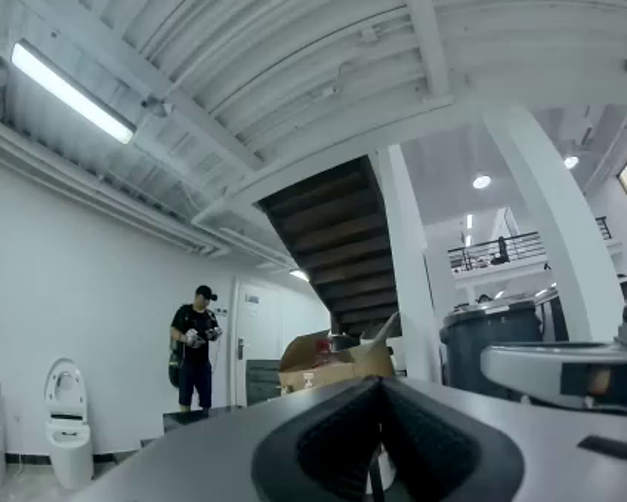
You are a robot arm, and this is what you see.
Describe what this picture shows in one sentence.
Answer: A person in a black cap, dark shirt and shorts stands by a white wall in an indoor space with a toilet, a dark staircase and an open cardboard box, with a dark gripper in the foreground.
I wonder if the distant dark staircase at pixel (331, 239) is further away from the camera than the point at (241, 83). (Y/N)
Answer: Y.
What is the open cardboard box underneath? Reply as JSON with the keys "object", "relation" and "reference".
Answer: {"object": "open cardboard box", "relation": "under", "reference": "staircase"}
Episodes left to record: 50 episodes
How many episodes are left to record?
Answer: There are 50 episodes left to record.
how far away is the point at (491, 200) from the camera in this shot
Answer: It's about 5.00 m away.
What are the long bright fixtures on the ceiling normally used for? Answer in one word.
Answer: Lighting
If you stretched a string from the distant dark staircase at pixel (331, 239) straight to the point at (476, 119), how long would it be?
Answer: That's roughly 1.80 m.
